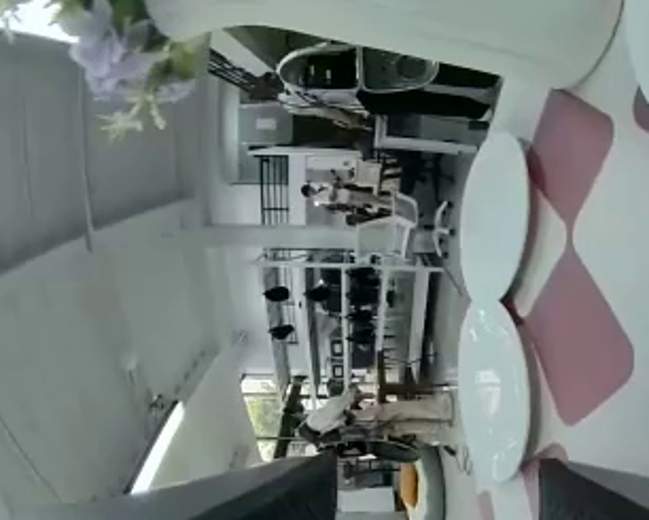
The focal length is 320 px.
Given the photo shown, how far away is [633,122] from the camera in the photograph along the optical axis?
0.305ft

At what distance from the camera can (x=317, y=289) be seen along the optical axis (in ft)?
10.739

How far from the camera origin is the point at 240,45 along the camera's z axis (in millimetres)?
4203

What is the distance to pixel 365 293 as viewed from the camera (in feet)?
10.867

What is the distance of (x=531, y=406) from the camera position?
6.36 inches

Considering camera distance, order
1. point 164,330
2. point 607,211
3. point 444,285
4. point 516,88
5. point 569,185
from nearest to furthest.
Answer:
1. point 607,211
2. point 569,185
3. point 516,88
4. point 444,285
5. point 164,330

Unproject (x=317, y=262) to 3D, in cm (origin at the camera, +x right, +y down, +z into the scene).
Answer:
(-7.2, 1.9, 315.8)

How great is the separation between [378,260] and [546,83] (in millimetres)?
3156

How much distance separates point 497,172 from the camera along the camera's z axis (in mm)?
237

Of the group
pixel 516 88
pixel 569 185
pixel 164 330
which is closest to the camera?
pixel 569 185

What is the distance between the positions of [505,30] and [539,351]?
7.21 inches

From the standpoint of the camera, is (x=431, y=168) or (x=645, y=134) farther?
(x=431, y=168)

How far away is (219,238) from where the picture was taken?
3.802m

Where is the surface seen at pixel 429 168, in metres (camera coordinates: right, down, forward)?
(0.979, -0.916, 3.005)

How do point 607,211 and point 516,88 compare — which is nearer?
point 607,211

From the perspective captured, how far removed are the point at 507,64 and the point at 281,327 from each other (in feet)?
11.164

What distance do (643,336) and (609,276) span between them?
34mm

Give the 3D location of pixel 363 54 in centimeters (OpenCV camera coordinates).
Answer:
(15.0, -112.0, 164.6)

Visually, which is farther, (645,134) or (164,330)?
(164,330)

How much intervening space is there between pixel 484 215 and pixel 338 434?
2.393 meters

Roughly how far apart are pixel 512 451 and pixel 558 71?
24.4 cm

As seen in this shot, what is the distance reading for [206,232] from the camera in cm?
379.6

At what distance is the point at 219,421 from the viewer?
4.279 meters
